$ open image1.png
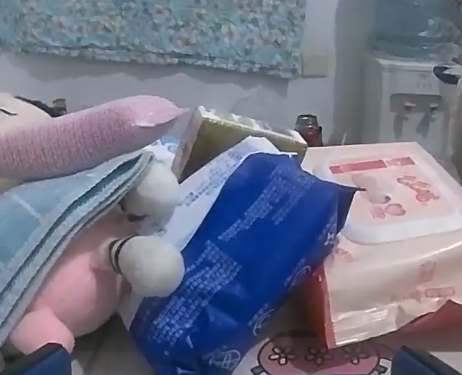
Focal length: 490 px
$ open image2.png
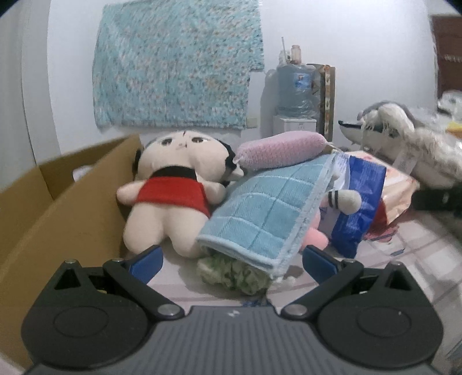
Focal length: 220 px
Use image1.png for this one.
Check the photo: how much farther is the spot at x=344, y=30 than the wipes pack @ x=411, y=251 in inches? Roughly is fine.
It's 61 in farther away.
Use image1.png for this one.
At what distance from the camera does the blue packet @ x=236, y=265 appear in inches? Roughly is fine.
Roughly 9 in from the viewpoint.
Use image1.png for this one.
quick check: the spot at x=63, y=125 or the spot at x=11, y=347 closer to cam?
The nearer one is the spot at x=11, y=347.
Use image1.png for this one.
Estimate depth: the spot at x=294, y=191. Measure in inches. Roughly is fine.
It's roughly 9 in from the lens.
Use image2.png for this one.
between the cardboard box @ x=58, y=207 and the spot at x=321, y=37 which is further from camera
That would be the spot at x=321, y=37.
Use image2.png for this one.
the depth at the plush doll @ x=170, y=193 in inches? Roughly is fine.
Maybe 10 in.
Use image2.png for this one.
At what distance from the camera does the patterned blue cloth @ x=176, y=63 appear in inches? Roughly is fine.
I'd estimate 61 in.
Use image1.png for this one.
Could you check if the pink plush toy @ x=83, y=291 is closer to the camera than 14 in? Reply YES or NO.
YES
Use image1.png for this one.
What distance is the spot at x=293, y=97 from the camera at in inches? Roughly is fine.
Maybe 76 in.
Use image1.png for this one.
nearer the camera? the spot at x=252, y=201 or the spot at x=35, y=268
Going with the spot at x=35, y=268.
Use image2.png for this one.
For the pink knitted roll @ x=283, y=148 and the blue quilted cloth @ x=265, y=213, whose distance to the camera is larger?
My answer is the pink knitted roll.
